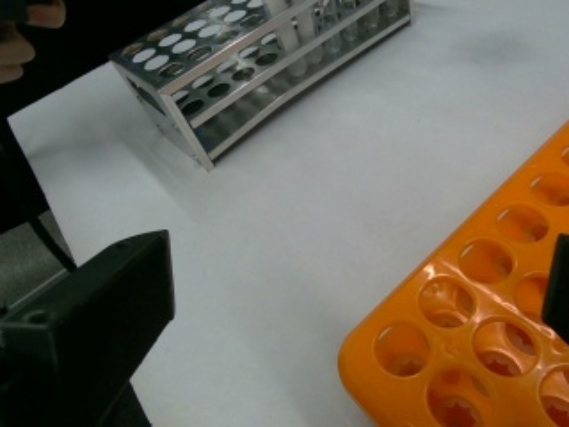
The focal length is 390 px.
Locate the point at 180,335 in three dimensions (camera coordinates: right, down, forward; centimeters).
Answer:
(-5.6, 6.6, 21.5)

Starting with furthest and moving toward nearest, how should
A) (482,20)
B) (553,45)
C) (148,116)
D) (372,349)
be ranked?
(148,116), (482,20), (553,45), (372,349)

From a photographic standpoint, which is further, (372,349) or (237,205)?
(237,205)

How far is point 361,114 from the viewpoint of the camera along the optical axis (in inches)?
11.47

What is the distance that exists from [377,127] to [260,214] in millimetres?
107

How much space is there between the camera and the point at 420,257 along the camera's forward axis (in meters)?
0.20

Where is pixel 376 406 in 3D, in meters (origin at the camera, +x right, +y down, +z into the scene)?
(0.028, 0.060, 0.117)

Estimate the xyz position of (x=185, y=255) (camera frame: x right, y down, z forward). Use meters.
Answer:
(-0.063, 0.027, 0.254)

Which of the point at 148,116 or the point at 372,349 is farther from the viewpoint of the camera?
the point at 148,116

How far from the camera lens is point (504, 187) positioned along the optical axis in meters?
0.15

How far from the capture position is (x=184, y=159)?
1.071 feet

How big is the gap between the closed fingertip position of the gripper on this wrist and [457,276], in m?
0.05

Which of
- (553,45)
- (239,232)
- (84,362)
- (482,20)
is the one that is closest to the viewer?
(84,362)

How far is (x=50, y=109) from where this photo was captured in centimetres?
47.4

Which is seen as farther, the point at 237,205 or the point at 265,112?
the point at 265,112

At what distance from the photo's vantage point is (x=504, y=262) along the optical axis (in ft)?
0.44

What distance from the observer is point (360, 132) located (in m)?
0.28

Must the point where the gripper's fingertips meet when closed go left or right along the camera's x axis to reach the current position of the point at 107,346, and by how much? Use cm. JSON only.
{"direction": "left", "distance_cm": 5.0}

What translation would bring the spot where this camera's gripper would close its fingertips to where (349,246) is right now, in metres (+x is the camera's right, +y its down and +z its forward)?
(0.019, 0.010, 0.106)

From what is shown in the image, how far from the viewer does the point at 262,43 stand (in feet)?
1.03

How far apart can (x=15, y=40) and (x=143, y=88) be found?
0.11m

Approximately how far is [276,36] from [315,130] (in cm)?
7.9

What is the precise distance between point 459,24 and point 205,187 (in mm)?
267

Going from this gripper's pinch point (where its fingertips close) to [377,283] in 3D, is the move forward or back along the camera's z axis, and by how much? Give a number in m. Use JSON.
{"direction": "forward", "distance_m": 0.086}

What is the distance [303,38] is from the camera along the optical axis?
0.31m

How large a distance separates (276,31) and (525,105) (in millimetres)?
186

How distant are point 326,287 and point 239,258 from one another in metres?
0.06
